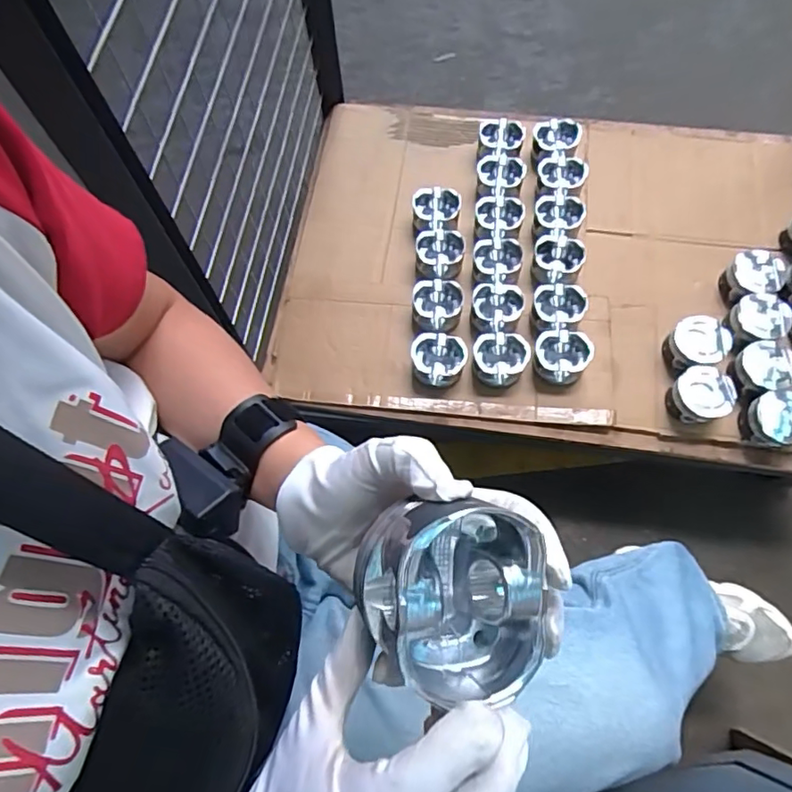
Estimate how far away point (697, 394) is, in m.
0.88
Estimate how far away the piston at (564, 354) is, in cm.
92.7
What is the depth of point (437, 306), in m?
0.94
